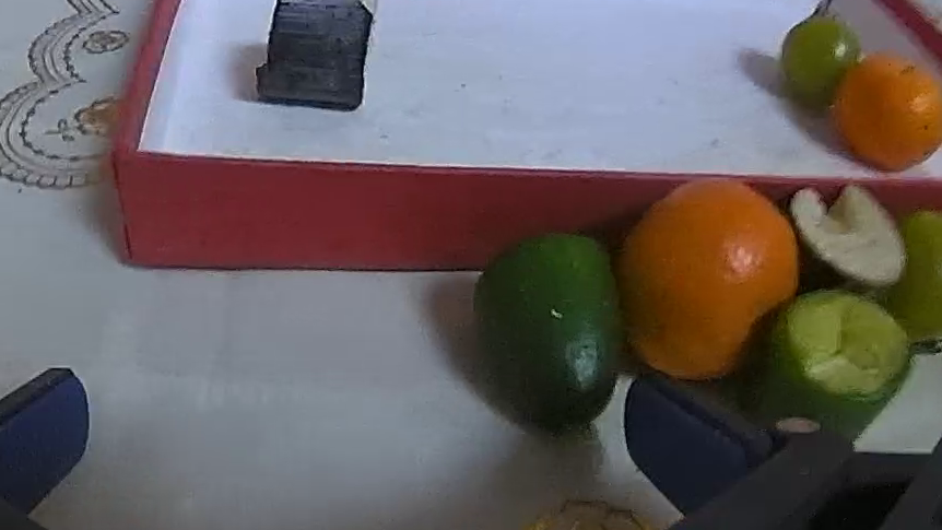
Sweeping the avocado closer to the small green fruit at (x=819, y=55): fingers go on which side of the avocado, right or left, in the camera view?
left

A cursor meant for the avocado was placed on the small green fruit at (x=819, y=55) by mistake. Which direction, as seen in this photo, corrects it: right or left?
left

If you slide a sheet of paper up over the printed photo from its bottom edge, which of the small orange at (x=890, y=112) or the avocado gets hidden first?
the avocado

